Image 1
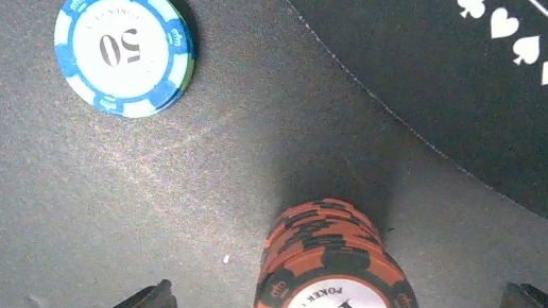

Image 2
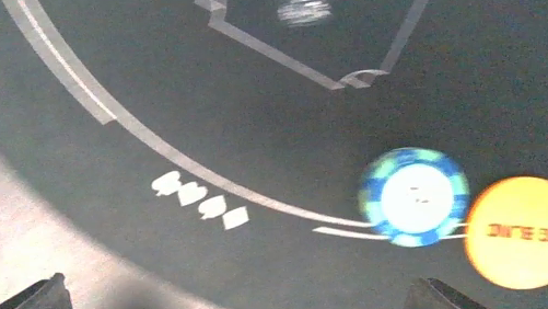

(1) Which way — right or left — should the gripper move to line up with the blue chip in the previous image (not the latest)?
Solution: left
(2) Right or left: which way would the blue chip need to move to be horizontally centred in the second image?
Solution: left
